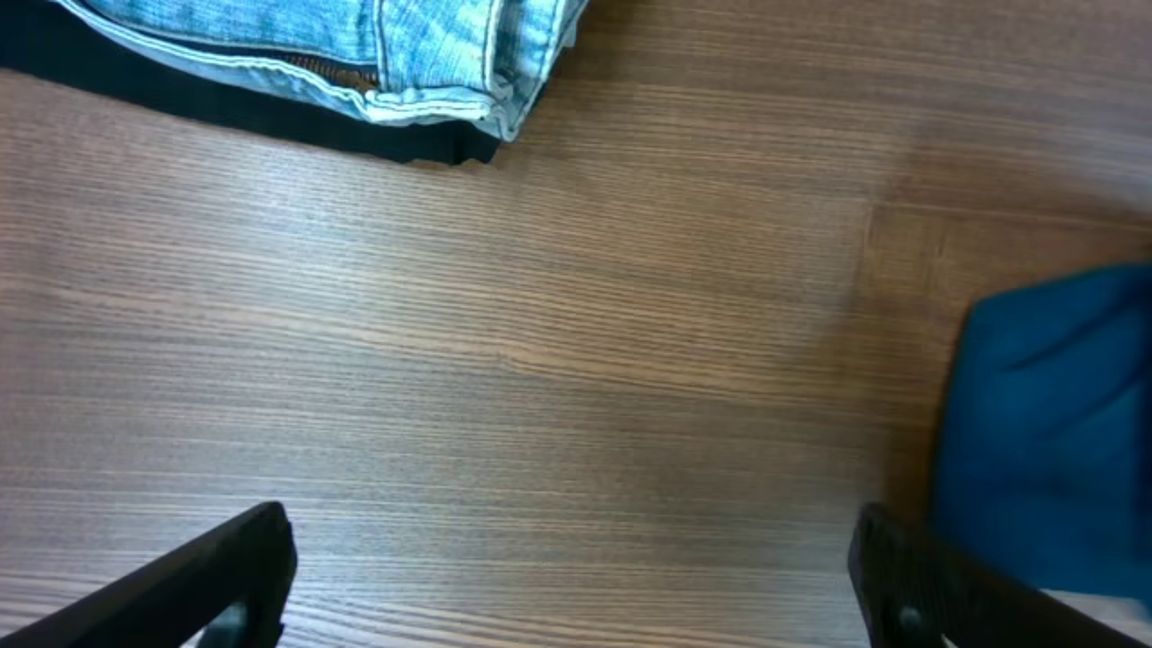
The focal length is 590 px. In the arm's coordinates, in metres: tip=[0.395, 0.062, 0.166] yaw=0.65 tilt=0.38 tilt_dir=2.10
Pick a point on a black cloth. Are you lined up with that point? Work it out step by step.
Black cloth: at (54, 47)
Spot straight below the gripper: (555, 368)
Offset right in the image: about -0.201 m
Offset up in the image: about 0.132 m
Image right, in the arm's axes = (cos(yaw), sin(yaw)) = (cos(0.65), sin(0.65)) = (0.796, 0.605)
Image up, in the arm's axes = (-sin(yaw), cos(yaw)) = (-0.605, 0.796)
Move = offset right * image right + offset up * image up = -0.201 * (0.796, 0.605) + 0.132 * (-0.605, 0.796) = (-0.240, -0.017) m
New position = tip + move = (0.395, 0.062) + (-0.240, -0.017) = (0.155, 0.045) m
Length of the move = sqrt((-0.240)^2 + (-0.017)^2) = 0.241 m
Lined up (within 0.02 m)? 0.241 >= 0.02, so no
